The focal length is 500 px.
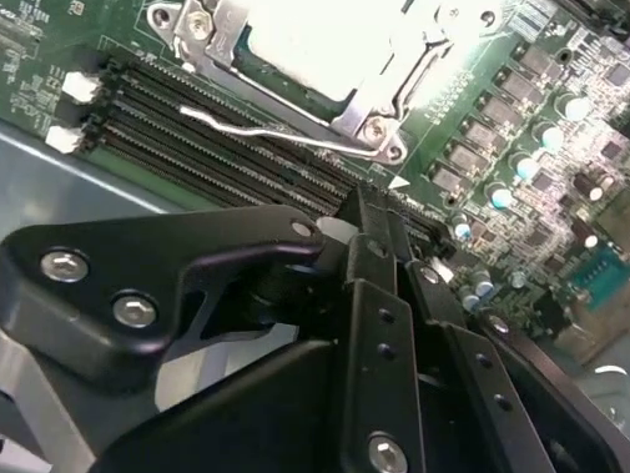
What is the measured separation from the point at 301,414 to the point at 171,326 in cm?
2.2

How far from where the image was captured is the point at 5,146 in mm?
180

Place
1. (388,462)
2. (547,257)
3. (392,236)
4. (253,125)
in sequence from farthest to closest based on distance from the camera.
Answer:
(547,257)
(253,125)
(392,236)
(388,462)

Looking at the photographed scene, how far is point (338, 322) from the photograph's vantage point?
0.092 metres

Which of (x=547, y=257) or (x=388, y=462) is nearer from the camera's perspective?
(x=388, y=462)

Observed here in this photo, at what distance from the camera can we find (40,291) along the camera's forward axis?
0.066m

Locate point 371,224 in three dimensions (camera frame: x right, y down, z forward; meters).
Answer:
(0.015, -0.003, 0.135)

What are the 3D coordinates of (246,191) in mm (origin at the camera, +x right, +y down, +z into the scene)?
(-27, -18, 198)

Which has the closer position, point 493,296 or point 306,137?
point 306,137

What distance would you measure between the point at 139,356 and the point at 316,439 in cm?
2.7

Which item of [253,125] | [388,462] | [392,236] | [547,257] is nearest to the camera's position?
[388,462]

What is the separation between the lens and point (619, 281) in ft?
0.669

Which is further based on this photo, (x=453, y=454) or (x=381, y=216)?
(x=381, y=216)

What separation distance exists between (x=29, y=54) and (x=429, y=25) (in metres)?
0.137

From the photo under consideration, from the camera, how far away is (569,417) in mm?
92

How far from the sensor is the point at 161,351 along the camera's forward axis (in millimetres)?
69

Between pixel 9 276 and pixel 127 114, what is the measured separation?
12.7cm

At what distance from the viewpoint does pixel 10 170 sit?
17.3 centimetres

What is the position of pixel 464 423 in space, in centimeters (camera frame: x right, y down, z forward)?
(2.4, 3.0, 7.9)

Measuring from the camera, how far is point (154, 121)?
18.4 centimetres

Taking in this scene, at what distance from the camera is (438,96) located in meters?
0.178

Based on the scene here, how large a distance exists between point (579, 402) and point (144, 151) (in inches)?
6.45

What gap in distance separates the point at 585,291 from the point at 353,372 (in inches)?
7.17
